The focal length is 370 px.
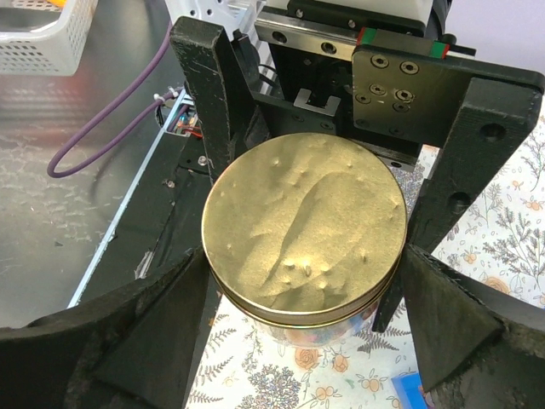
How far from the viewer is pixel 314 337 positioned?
145mm

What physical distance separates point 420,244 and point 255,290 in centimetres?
7.1

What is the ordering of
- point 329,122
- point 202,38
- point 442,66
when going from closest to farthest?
point 442,66 < point 202,38 < point 329,122

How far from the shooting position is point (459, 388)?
8.5cm

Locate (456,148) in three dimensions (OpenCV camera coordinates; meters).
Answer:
(0.062, -0.019, 0.119)

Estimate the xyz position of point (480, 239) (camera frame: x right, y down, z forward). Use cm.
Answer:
(28.6, 4.7, 48.0)

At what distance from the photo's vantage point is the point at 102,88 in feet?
1.98

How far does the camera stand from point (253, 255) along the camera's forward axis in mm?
139

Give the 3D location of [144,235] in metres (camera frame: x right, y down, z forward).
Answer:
(-0.162, 0.040, 0.485)

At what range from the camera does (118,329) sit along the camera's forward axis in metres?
0.08

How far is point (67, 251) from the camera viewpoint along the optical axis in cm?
47.9

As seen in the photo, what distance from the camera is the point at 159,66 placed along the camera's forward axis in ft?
2.04

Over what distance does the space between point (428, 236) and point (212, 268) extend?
0.286 feet

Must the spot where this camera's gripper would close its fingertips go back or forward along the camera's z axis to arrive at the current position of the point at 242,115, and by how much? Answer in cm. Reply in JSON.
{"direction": "forward", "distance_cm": 2.2}

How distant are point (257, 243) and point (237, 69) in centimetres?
7.3

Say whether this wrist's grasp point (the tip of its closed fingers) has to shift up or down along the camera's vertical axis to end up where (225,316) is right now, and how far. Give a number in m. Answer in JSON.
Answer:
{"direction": "down", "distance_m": 0.113}

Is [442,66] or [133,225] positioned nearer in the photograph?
[442,66]

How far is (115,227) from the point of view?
0.49 meters

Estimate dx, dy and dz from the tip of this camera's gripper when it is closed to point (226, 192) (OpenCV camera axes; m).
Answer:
(-0.031, -0.025, 0.005)

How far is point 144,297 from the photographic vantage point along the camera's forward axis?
9.5 centimetres

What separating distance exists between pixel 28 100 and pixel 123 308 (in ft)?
2.07

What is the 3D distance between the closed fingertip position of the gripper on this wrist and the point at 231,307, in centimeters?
32.2

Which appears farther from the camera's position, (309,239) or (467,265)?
(467,265)

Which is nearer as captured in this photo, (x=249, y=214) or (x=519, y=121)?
(x=519, y=121)

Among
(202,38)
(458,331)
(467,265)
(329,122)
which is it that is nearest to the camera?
(458,331)

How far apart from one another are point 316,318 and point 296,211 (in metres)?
0.04

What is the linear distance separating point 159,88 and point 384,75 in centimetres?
53.9
